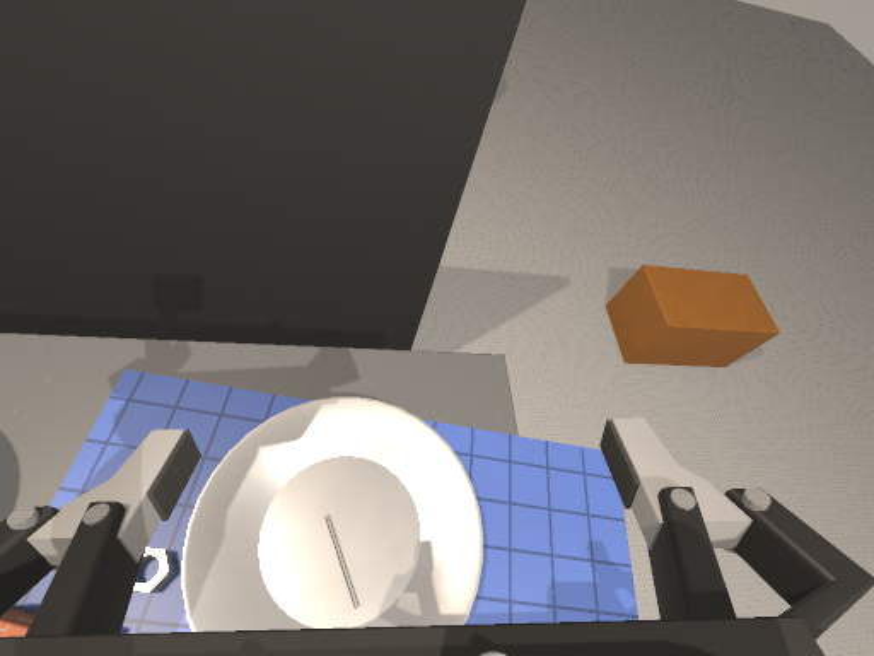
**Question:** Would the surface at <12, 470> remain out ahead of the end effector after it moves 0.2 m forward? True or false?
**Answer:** False

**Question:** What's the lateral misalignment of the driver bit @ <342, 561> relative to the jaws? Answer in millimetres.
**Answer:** 60 to the left

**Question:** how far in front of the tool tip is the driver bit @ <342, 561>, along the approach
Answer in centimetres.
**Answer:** 9.9

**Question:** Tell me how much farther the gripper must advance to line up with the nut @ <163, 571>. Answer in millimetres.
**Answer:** 81

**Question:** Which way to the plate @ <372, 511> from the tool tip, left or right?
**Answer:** left

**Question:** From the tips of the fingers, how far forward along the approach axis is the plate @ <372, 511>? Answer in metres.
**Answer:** 0.135

